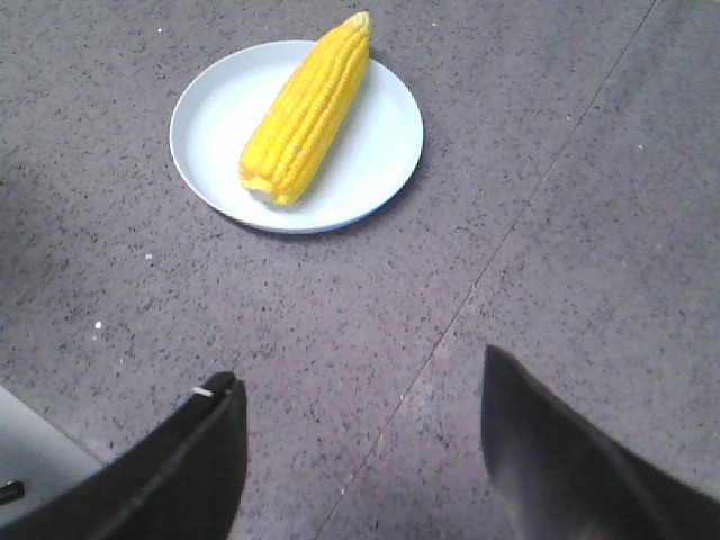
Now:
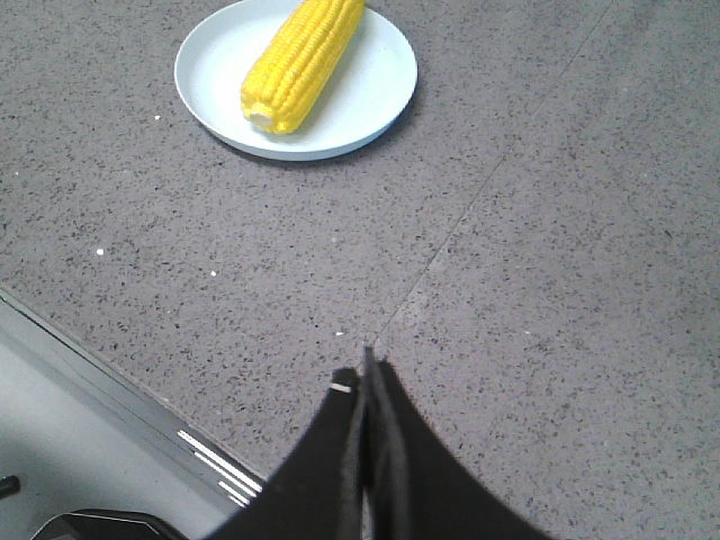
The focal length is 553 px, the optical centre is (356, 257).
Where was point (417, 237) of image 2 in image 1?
[423, 319]
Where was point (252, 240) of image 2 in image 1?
[251, 323]
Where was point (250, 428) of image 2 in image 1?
[249, 535]
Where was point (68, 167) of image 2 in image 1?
[59, 240]
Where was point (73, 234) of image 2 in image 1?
[66, 318]
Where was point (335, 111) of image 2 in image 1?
[338, 174]
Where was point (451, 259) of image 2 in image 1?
[457, 343]
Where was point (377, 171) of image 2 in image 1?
[381, 243]
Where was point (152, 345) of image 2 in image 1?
hidden
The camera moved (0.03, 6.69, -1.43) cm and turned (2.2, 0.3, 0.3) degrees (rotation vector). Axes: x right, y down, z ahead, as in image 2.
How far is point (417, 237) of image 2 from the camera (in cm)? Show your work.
Same point in image 1: (423, 319)
Lens distortion: small
Corrected for the turn = (423, 319) rotated by (-2.2, -0.3, -0.3) degrees = (421, 340)
Disparity in y = 340 − 237 = 103 px
Pixels from centre = 340 − 257 = 83 px
Depth = (focal length × move down − pixels from centre × move ahead) / disparity = (553 × 6.69 − 83 × (-1.43)) / 103 = (3699.57 − (-118.69)) / 103 = 3818.26 / 103 = 37.1 cm
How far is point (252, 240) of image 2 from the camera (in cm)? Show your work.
Same point in image 1: (251, 323)
Lens distortion: small
Corrected for the turn = (251, 323) rotated by (-2.2, -0.3, -0.3) degrees = (248, 345)
Disparity in y = 345 − 240 = 105 px
Pixels from centre = 345 − 257 = 88 px
Depth = (focal length × move down − pixels from centre × move ahead) / disparity = (553 × 6.69 − 88 × (-1.43)) / 105 = (3699.57 − (-125.84)) / 105 = 3825.41 / 105 = 36.4 cm
